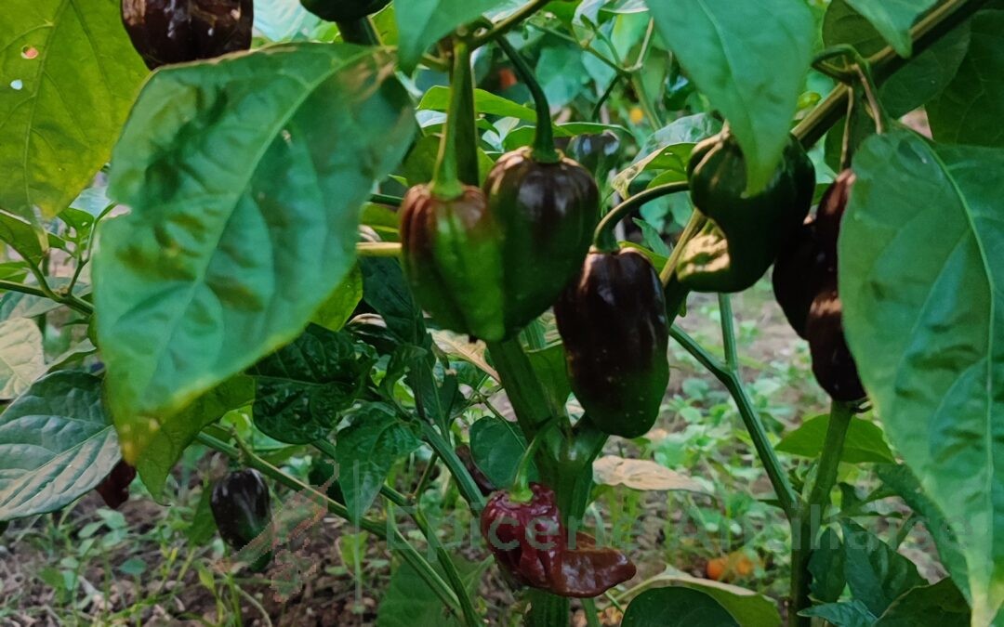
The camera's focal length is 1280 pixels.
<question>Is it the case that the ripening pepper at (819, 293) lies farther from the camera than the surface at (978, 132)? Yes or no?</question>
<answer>No</answer>
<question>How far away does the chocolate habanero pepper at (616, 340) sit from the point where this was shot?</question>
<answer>33.2 centimetres</answer>
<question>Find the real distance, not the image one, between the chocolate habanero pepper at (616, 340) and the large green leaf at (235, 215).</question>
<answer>11.7 centimetres</answer>
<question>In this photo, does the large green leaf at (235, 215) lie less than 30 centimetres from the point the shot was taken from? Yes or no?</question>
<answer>Yes</answer>
